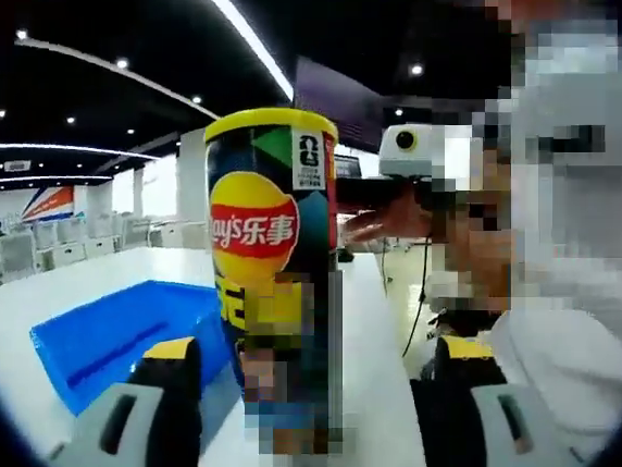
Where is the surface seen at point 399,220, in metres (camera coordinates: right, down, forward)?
(0.108, -0.016, 0.266)

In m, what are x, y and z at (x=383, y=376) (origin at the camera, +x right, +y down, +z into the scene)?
(0.073, 0.147, 0.195)

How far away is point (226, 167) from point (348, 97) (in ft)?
3.621

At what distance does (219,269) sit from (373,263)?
57.4 centimetres

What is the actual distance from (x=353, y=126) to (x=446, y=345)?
43.73 inches

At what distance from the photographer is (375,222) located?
0.267 meters

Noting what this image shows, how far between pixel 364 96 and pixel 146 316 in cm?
125.5

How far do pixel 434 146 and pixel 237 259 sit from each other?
0.250 metres

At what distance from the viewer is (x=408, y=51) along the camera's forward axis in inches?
79.56

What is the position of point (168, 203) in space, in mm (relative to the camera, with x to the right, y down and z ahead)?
(-3242, -682, 4445)

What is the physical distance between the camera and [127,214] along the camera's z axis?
1.952 metres

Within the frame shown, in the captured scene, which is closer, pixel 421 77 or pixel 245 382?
pixel 245 382

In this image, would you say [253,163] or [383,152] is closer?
[253,163]

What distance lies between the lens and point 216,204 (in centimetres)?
8.6

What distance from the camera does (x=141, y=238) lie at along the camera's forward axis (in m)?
2.192

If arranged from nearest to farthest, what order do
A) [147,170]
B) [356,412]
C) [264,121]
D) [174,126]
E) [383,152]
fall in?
[264,121]
[356,412]
[383,152]
[174,126]
[147,170]

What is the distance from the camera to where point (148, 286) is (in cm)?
26.9

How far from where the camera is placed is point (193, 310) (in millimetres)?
264

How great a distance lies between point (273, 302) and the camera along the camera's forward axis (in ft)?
0.285

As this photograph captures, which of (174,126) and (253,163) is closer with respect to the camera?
(253,163)

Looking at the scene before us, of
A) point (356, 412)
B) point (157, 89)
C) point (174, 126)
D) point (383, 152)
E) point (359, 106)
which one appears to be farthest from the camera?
point (174, 126)

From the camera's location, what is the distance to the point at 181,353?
0.081 metres
